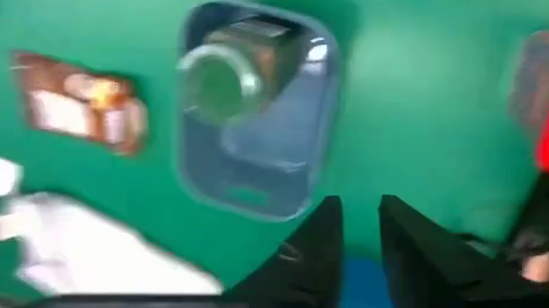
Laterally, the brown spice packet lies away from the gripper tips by 9.3 inches left.
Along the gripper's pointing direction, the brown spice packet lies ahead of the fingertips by 9.5 inches.
